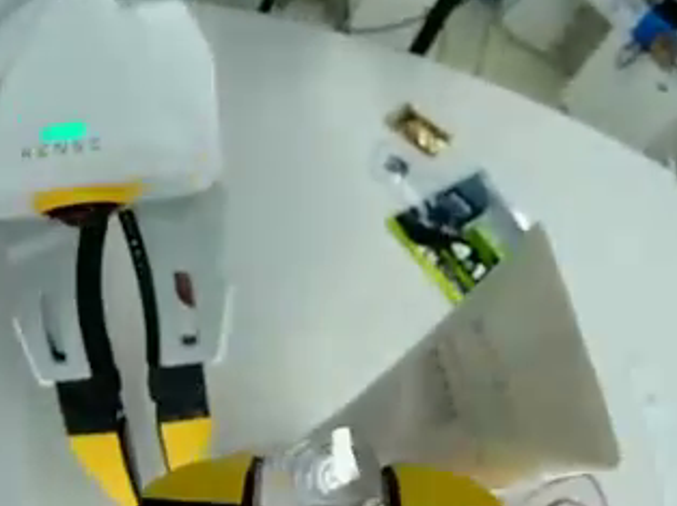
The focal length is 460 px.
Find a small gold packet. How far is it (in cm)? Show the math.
Position in the image: (421, 128)
Opposite edges: (397, 112), (442, 149)
Apparent size = √((442 - 397)² + (149 - 112)²) = 58 px
True size ≈ 6.0 cm
Depth = focal length × true size / apparent size = 460 × 6.0 / 58 = 47.6 cm
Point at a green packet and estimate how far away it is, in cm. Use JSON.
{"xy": [449, 231], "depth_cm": 37.8}
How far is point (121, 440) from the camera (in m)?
0.151
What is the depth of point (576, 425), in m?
0.083
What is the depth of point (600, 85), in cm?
228.9
